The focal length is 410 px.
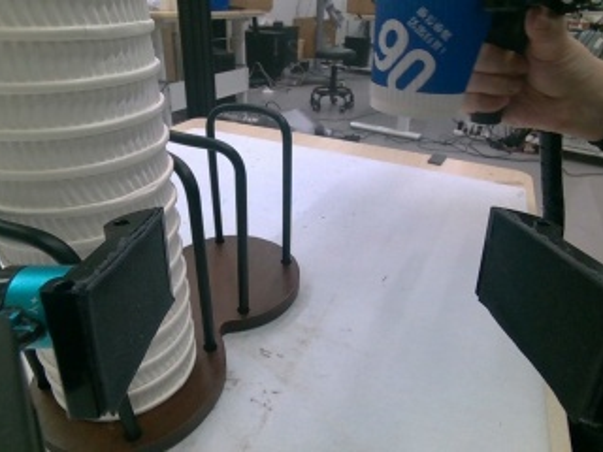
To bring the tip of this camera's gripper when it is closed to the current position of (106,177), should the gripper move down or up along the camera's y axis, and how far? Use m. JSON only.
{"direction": "up", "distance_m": 0.025}

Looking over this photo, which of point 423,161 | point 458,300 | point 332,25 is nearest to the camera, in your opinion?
point 458,300

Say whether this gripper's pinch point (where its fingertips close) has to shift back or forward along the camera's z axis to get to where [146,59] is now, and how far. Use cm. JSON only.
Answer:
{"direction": "forward", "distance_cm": 3.8}

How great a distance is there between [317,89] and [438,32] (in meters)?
3.312

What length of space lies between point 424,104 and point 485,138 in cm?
285.2

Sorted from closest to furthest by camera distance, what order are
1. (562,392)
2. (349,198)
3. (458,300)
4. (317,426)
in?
(562,392)
(317,426)
(458,300)
(349,198)

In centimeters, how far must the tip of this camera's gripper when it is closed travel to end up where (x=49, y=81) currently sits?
10.0

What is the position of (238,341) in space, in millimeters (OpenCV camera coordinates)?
(-42, 77, 270)

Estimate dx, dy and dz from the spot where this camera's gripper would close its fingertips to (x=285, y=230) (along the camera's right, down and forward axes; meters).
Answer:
(-0.019, -0.004, 0.202)

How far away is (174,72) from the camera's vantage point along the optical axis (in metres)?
2.141

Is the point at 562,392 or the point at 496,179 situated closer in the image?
the point at 562,392

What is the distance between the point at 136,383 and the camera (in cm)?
19.7

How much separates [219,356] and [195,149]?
406mm

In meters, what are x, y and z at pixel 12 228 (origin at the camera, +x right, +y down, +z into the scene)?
(-0.100, 0.001, 0.137)

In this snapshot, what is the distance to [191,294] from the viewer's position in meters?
0.291

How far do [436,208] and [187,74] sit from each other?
1175 mm

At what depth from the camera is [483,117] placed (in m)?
0.330

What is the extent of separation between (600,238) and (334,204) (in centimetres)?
191.1

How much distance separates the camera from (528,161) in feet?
8.246

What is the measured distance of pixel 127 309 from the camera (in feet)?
0.260

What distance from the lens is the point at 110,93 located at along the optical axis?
138mm

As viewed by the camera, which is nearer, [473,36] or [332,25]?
[473,36]

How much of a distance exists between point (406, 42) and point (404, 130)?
2.753m

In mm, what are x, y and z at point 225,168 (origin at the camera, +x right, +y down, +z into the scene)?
(-100, -75, 531)

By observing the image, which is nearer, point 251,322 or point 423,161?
point 251,322

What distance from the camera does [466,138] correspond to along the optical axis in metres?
2.877

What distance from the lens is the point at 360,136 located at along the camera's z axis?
2784 millimetres
